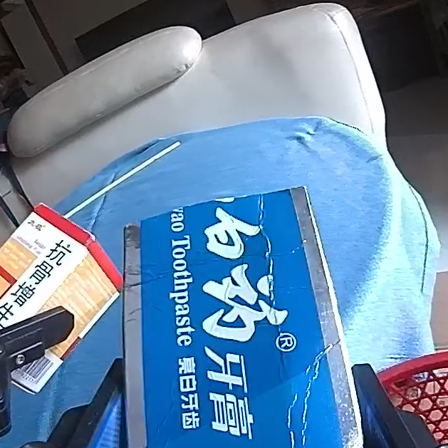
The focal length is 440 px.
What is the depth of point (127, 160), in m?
1.003
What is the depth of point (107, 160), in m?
1.021
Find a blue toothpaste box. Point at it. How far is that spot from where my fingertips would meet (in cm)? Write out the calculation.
Where the fingertips would meet: pixel (241, 372), depth ≈ 12.9 cm
Blue toothpaste box: pixel (238, 356), depth ≈ 10.3 cm
Ahead = object depth − fingertip depth = 10.3 − 12.9 = -2.6 cm
Right of the fingertips ≈ -0.1 cm
Down from the fingertips ≈ -1.2 cm
Distance = √(ahead² + right² + down²) = √((-2.6)² + (-0.1)² + (-1.2)²) = 2.9 cm
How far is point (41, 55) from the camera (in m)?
4.309
